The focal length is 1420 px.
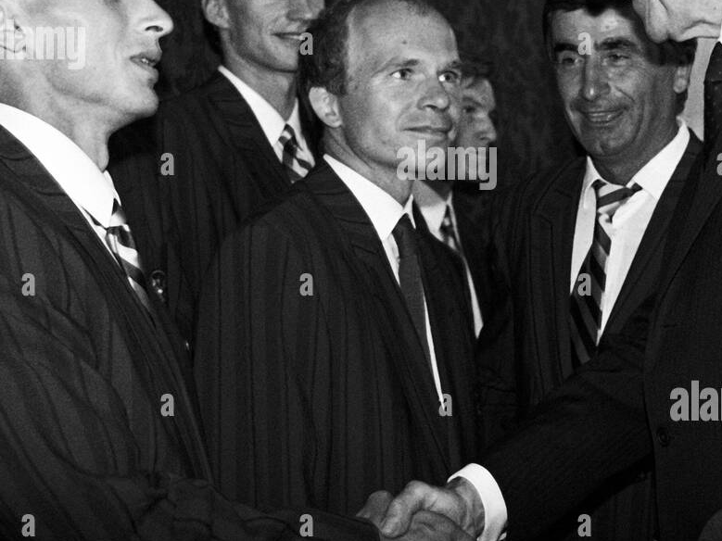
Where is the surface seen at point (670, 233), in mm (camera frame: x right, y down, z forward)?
(464, -54, 2110)

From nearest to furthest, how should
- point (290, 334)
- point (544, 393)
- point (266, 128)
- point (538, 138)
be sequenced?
point (290, 334) < point (544, 393) < point (266, 128) < point (538, 138)

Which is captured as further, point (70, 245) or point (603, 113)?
point (603, 113)

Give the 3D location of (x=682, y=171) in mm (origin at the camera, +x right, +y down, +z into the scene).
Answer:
(700, -214, 3059)

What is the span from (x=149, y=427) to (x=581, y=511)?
3.85ft

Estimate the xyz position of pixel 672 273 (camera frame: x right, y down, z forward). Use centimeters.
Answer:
(43, 0, 194)

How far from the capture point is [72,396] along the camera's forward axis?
184cm

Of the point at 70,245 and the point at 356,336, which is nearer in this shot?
the point at 70,245

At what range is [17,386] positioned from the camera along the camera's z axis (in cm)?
181

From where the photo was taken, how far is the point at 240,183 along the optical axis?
10.7ft

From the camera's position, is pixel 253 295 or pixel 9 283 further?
pixel 253 295

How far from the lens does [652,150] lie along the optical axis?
10.1ft

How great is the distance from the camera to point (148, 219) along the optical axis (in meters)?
3.08

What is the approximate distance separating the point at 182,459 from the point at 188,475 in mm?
27

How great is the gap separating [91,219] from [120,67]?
0.25 meters

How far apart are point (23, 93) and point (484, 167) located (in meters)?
2.30

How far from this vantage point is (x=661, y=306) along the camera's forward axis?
6.45ft

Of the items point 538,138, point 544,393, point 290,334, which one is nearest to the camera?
point 290,334

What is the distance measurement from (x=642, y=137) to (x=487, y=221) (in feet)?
1.37

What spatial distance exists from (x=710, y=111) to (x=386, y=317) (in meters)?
0.74

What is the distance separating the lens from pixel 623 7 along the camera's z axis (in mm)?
3193

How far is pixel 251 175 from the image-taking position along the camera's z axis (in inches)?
129

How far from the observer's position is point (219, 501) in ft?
6.50
